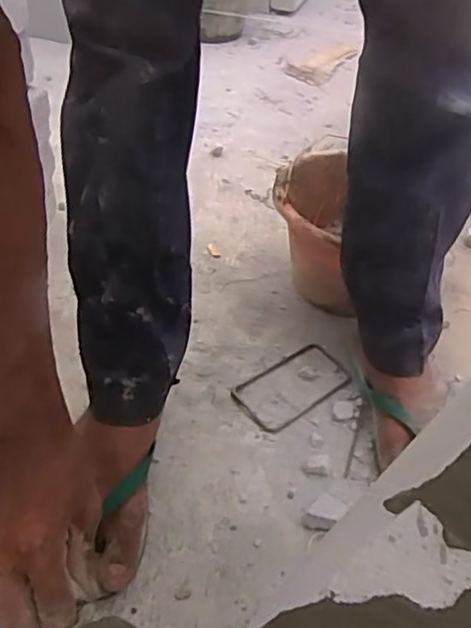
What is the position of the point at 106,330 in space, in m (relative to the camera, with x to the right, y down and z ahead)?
(-0.124, 0.015, 0.597)

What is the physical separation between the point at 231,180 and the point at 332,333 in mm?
432

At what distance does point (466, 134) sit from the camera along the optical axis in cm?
53.9

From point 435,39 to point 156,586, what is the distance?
53.9 centimetres

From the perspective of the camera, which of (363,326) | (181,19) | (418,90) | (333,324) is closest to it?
(181,19)

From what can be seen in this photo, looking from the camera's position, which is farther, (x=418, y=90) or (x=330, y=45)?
(x=330, y=45)

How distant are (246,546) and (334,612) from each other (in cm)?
35.4

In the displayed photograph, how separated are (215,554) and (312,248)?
0.41 meters

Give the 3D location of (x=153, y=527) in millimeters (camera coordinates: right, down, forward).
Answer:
(-83, 215, 637)

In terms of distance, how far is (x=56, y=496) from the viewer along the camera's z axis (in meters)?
0.41

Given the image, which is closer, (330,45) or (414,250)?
(414,250)

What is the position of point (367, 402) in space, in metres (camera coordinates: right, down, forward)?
(0.160, 0.107, 0.756)

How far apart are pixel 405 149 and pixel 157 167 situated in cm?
22.7

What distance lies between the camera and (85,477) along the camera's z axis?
0.44 m

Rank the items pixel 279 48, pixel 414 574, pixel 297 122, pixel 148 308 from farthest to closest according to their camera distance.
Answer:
pixel 279 48 > pixel 297 122 > pixel 148 308 > pixel 414 574

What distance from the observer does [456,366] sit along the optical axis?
32.65 inches

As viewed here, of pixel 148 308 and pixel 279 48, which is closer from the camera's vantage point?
pixel 148 308

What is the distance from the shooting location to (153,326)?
61.9 cm

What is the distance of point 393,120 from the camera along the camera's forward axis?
22.04 inches

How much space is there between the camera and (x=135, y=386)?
2.058 ft

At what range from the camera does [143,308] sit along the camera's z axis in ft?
1.99

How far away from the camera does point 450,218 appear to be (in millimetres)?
610

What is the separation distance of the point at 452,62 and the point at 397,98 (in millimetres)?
64
